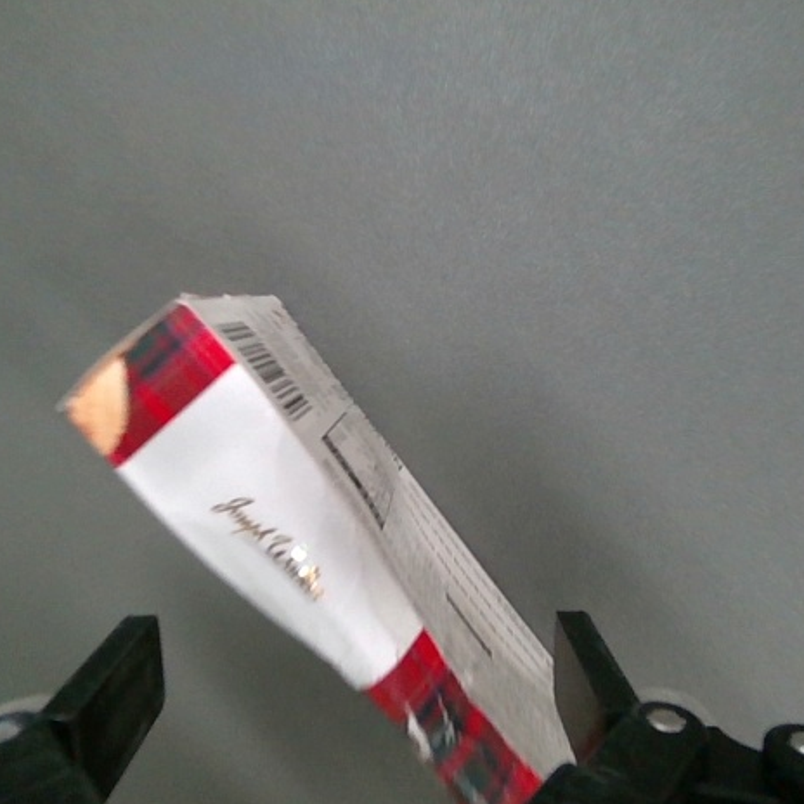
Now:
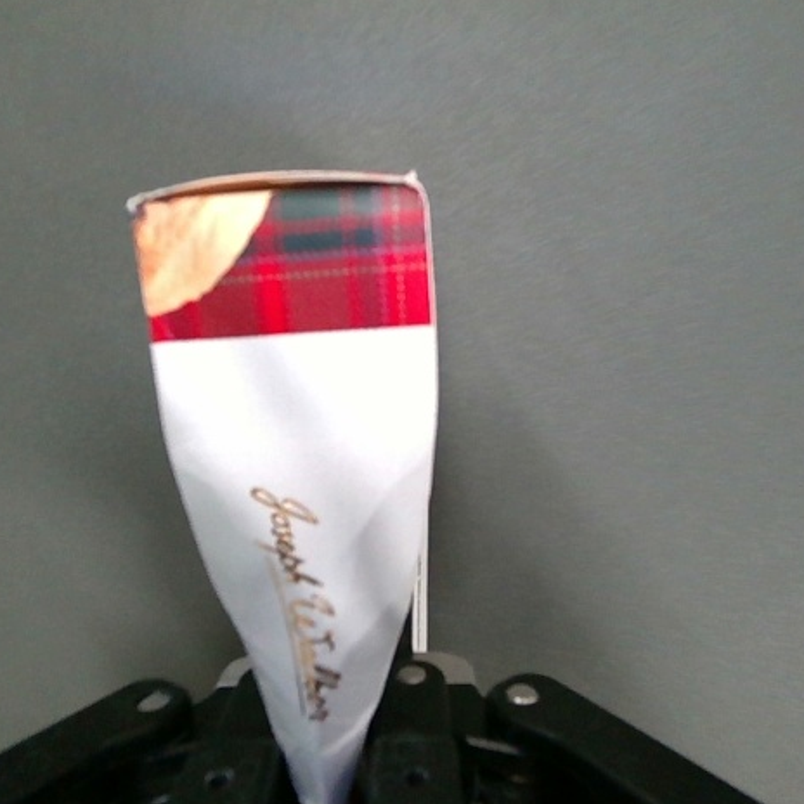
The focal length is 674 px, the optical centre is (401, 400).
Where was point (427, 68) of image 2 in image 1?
[454, 123]
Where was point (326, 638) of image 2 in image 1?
moved
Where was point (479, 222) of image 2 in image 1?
[506, 245]
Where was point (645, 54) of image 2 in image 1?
[634, 95]
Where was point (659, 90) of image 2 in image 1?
[647, 124]
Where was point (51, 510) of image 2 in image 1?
hidden
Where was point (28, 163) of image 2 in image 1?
[145, 229]
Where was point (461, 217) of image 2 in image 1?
[491, 242]
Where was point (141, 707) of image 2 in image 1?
on the gripper
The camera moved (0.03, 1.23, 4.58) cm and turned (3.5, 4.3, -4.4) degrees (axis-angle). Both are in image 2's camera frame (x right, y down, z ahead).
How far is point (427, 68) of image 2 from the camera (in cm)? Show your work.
In image 1: (454, 123)
Lens distortion: small
Corrected for the turn = (454, 123) rotated by (-3.5, -4.3, 4.4) degrees = (422, 174)
Disparity in y = 174 - 68 = 106 px
Pixels from centre = 174 - 400 = -226 px
Depth = (focal length × move down - pixels from centre × move ahead) / disparity = (674 × 1.23 - (-226) × 4.58) / 106 = (829.02 - (-1035.08)) / 106 = 1864.1 / 106 = 17.6 cm
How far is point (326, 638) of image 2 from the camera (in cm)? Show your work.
In image 1: it moved, so can't triangulate
Depth by eye ≈ 9.7 cm
